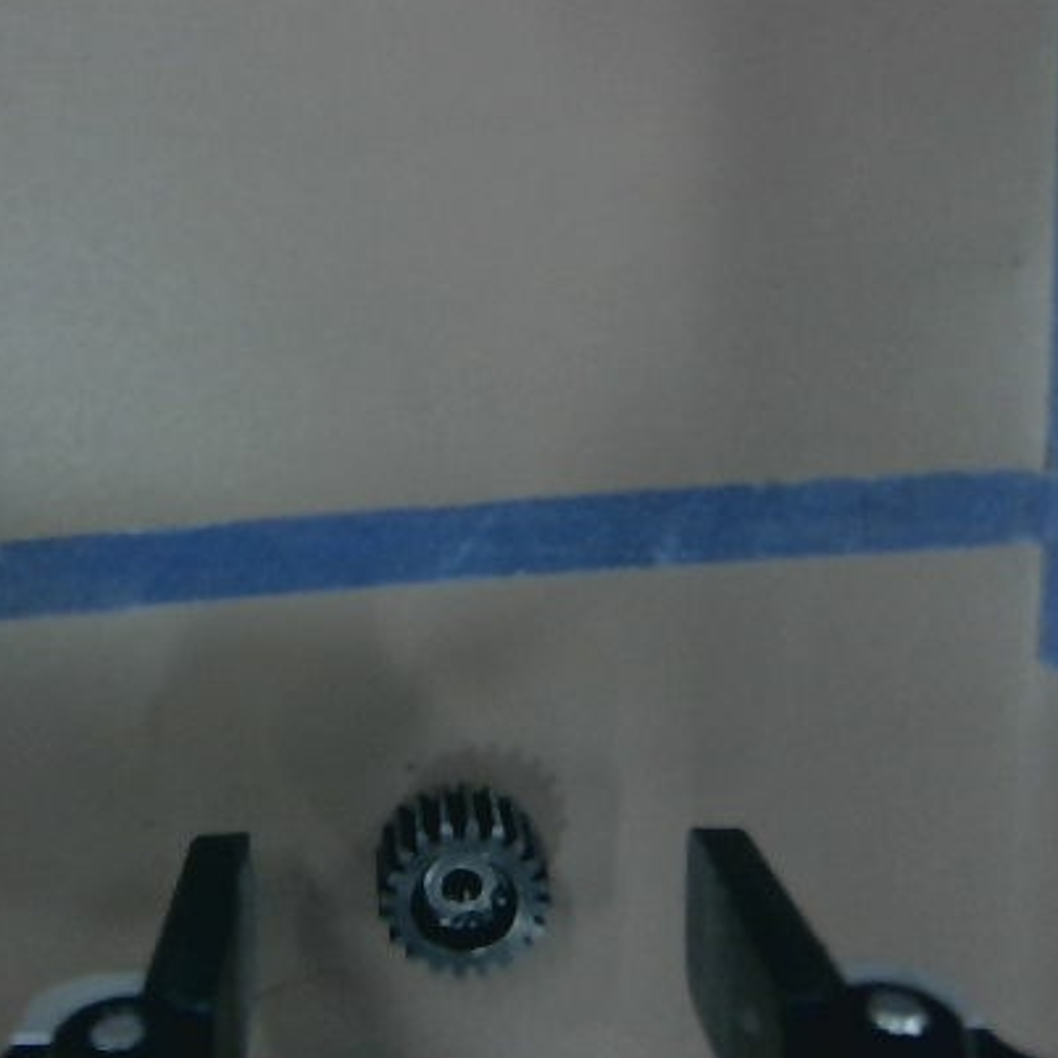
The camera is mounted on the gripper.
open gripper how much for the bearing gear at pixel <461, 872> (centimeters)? 2.2
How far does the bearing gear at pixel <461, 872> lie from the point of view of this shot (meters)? 0.161
